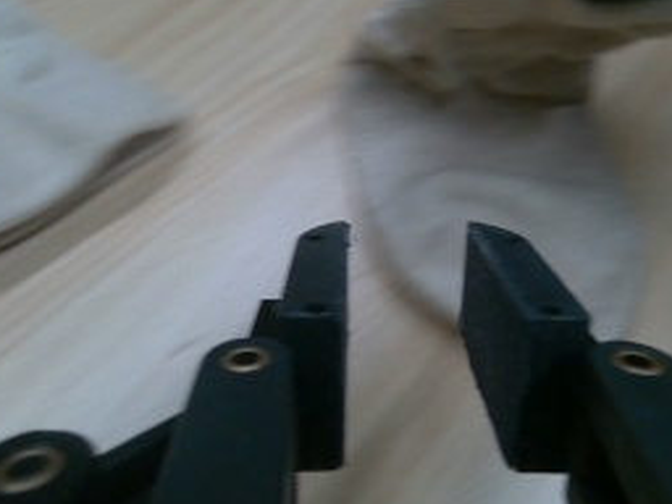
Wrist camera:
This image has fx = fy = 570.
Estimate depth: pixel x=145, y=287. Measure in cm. 15
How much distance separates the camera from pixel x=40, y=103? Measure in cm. 15
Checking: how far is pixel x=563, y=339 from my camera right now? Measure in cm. 7
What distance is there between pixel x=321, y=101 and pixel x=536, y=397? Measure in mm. 137
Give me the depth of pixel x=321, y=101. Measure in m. 0.19
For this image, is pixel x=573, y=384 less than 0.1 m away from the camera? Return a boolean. true
